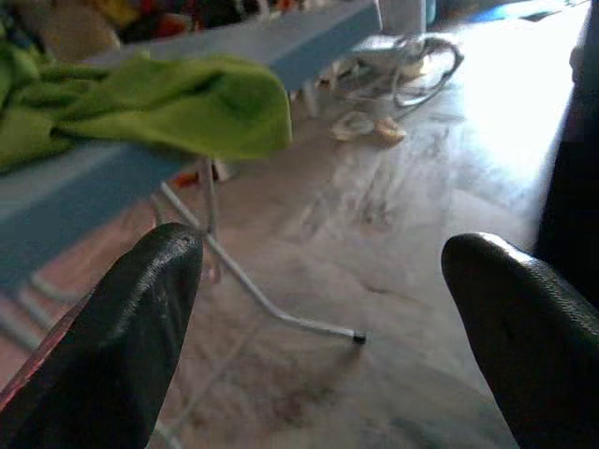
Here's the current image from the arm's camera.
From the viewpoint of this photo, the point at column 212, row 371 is 95.2 cm away.
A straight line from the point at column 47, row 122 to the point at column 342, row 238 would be 99.0 cm long.
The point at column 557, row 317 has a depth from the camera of 6.2 cm.
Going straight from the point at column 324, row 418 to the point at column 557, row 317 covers 85.2 cm.
